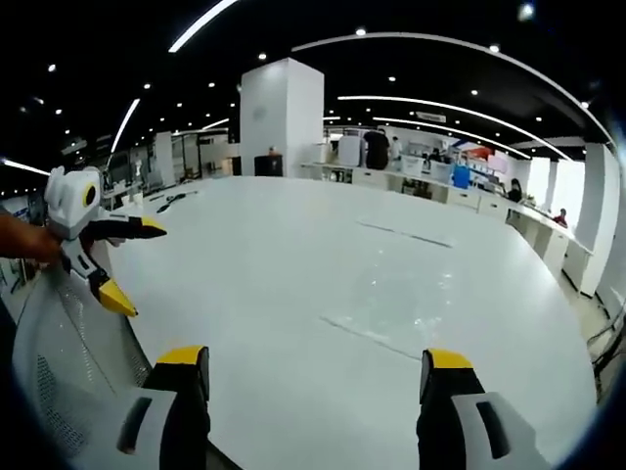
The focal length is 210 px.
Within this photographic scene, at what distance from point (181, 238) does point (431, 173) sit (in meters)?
2.70

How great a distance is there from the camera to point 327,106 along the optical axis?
5.01 m

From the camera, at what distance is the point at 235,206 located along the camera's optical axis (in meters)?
0.73

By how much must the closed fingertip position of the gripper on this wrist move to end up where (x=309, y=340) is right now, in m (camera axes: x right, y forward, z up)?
(-0.017, 0.100, -0.050)

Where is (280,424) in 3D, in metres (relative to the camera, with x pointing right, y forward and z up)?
(-0.030, 0.134, -0.155)

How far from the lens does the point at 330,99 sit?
171.19 inches

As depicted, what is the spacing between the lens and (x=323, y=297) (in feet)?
0.98

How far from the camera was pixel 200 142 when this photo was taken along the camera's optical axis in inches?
196.16

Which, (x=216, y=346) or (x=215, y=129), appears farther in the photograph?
(x=215, y=129)

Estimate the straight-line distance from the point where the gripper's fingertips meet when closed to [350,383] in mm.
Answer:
97

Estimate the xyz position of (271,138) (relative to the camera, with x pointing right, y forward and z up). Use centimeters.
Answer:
(-59.7, 253.6, 157.4)

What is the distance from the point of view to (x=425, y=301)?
0.937 feet

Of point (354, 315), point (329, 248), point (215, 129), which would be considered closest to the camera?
point (354, 315)

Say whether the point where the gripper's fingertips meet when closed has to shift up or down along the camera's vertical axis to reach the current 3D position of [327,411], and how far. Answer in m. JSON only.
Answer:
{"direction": "down", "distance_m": 0.094}

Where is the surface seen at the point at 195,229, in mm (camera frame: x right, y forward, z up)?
(-346, 527, 62)

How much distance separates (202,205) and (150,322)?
67.0 centimetres

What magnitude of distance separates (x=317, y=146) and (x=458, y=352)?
278.4 cm

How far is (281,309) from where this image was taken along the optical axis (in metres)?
0.27

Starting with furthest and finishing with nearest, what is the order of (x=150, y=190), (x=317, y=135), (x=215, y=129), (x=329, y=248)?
(x=215, y=129)
(x=150, y=190)
(x=317, y=135)
(x=329, y=248)

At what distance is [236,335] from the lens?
0.743 feet

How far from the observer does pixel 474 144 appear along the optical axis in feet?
14.50

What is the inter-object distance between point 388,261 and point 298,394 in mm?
303

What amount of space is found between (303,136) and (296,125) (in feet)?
0.71

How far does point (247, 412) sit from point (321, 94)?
376.5cm

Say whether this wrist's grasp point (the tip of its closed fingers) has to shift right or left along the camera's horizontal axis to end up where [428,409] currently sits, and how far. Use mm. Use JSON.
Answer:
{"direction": "right", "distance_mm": 35}

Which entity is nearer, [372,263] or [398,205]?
[372,263]
